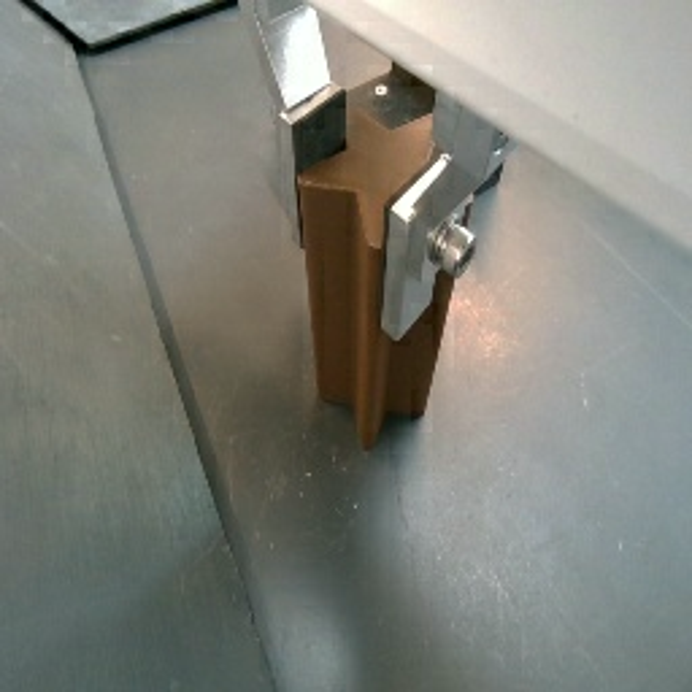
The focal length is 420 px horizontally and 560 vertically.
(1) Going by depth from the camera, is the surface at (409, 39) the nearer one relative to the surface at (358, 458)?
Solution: yes
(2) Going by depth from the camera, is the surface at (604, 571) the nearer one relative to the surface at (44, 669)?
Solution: no
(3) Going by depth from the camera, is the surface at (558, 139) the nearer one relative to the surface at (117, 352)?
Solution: yes
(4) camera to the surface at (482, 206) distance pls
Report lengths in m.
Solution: 0.272 meters
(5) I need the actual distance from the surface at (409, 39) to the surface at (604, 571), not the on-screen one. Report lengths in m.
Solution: 0.175 meters
